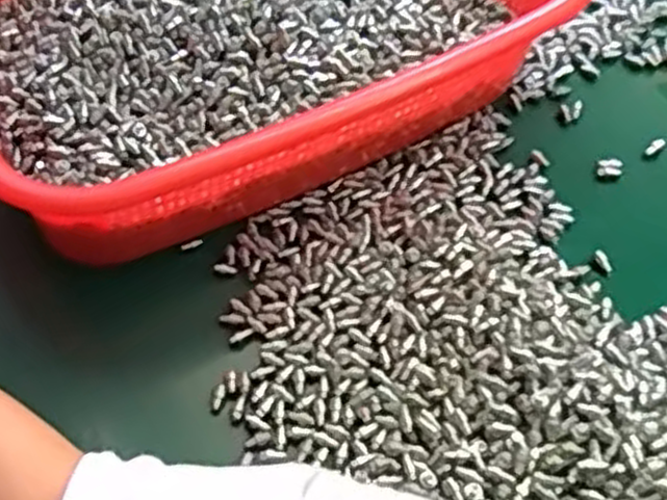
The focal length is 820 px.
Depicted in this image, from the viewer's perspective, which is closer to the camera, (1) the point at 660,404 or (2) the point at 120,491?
(2) the point at 120,491

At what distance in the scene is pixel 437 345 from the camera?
33.2cm

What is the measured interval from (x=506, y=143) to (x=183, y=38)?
0.525 ft

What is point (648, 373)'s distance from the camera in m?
0.335

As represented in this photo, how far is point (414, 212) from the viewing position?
37.0 centimetres

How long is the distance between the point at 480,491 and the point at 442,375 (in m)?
0.045

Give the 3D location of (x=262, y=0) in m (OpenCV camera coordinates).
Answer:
(-0.034, -0.120, 0.389)

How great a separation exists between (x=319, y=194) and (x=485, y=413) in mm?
121

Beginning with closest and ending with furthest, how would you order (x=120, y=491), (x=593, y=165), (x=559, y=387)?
(x=120, y=491) → (x=559, y=387) → (x=593, y=165)

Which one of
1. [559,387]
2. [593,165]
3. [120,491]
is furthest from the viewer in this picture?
[593,165]

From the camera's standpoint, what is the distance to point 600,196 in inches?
15.49

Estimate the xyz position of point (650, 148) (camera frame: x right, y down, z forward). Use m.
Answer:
(0.145, -0.048, 0.409)

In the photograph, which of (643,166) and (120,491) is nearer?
(120,491)

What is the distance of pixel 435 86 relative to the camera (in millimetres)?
337

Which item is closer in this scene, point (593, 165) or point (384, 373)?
point (384, 373)

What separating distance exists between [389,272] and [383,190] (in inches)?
1.79

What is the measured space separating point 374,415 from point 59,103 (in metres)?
0.183

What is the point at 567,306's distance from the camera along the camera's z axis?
347 mm

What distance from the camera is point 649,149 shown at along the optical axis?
1.342 feet

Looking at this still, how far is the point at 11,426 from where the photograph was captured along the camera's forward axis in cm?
23.6

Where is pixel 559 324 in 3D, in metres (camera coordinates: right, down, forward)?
(0.085, 0.028, 0.337)

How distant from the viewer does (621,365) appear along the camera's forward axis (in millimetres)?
331

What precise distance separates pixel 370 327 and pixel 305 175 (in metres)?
0.072
